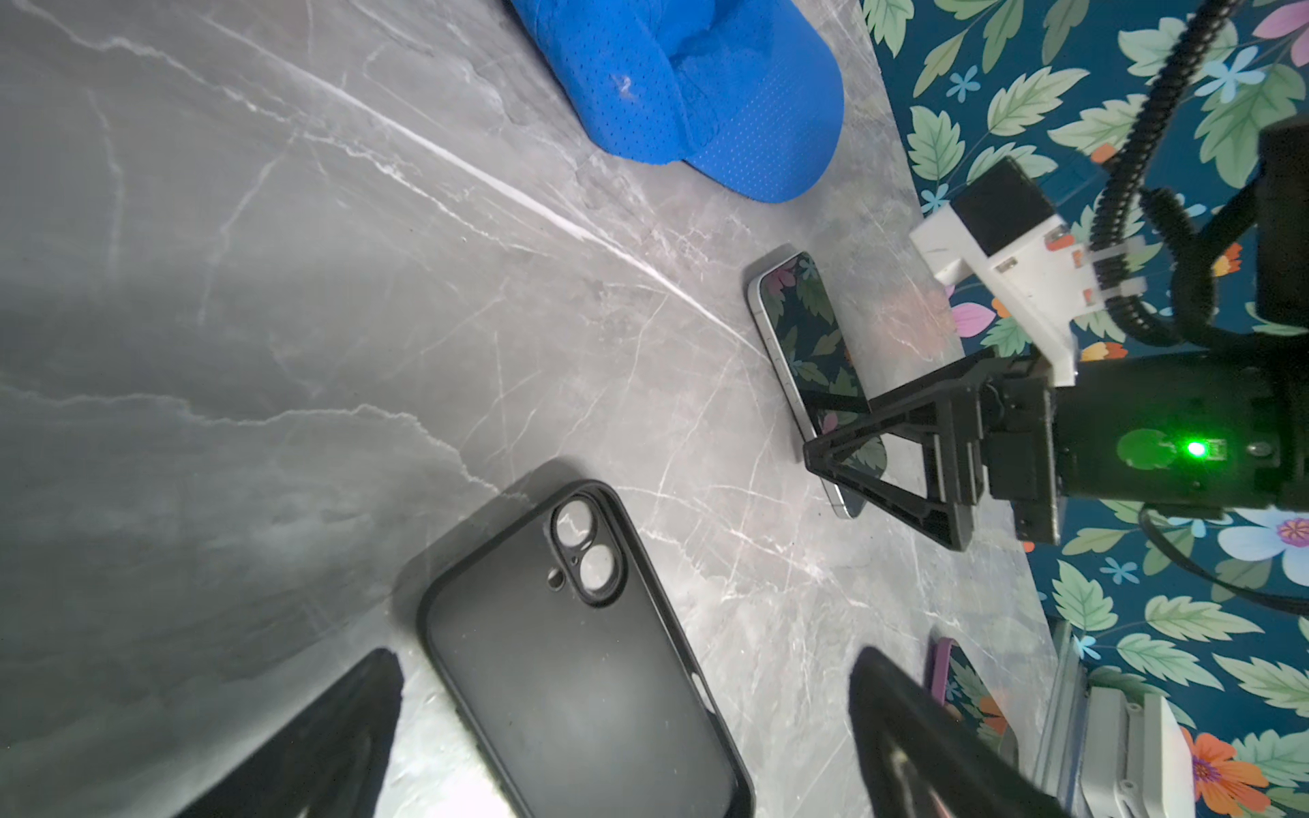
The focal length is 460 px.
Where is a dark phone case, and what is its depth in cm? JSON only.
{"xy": [602, 737], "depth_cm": 16.1}
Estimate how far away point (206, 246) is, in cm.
11.8
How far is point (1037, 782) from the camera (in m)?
0.390
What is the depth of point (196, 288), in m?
0.115
